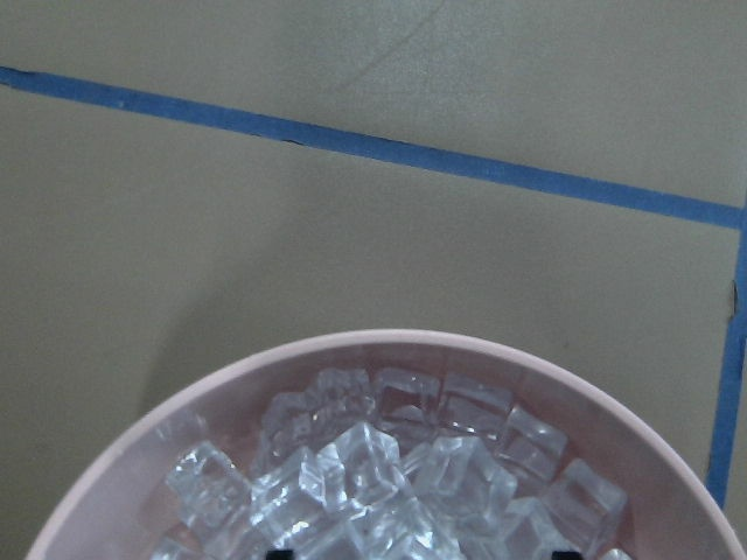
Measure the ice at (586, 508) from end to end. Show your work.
Physical size ≈ 2.6 cm
Opposite edges: (555, 481), (614, 532)
Size in pixels = √((614 - 555)² + (532 - 481)²) = 78 px
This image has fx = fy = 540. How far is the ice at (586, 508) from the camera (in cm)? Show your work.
Depth = focal length · physical size / size in pixels = 540 · 2.6 / 78 = 18.0 cm
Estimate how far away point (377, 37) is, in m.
0.245
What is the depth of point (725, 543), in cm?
14.1
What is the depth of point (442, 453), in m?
0.180
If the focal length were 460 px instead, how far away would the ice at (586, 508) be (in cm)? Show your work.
Depth = focal length · physical size / size in pixels = 460 · 2.6 / 78 = 15.3 cm
